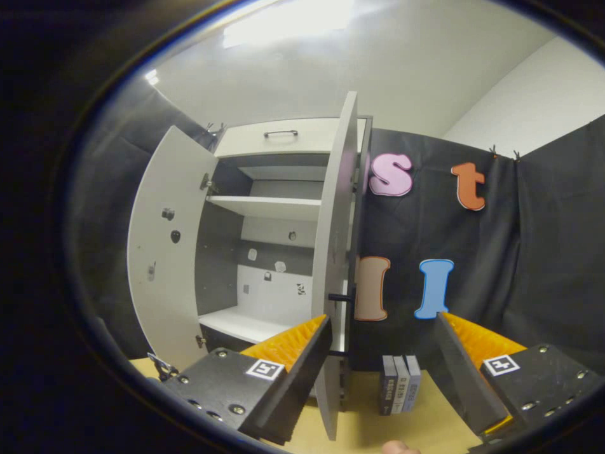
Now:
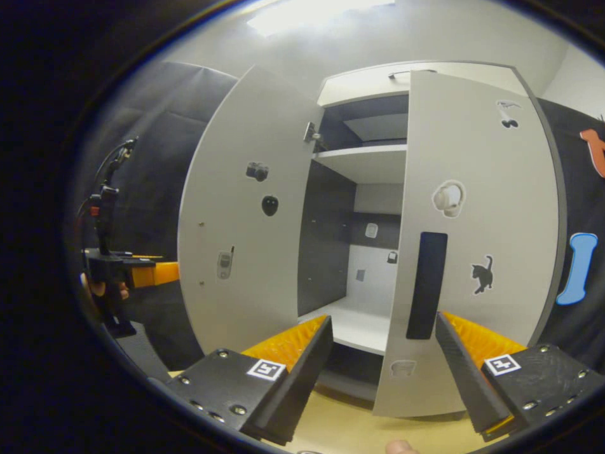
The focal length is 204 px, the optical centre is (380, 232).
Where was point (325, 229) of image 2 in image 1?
[215, 253]
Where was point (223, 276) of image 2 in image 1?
[150, 279]
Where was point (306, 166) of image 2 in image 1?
[200, 206]
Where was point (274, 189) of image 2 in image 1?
[178, 225]
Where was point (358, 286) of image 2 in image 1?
[245, 297]
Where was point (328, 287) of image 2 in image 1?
[222, 296]
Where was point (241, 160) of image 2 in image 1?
[160, 206]
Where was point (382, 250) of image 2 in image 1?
[261, 270]
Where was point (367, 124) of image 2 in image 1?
[251, 169]
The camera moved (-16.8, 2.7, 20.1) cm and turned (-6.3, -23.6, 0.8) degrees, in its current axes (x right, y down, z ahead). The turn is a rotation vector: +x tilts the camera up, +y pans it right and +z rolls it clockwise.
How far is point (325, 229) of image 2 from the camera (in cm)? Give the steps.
Match in image 1: (215, 253)
Lens distortion: too large to triangulate
Estimated depth ≈ 55.9 cm
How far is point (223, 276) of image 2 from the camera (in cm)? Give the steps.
Match in image 1: (150, 279)
Lens distortion: too large to triangulate
Estimated depth ≈ 25.0 cm
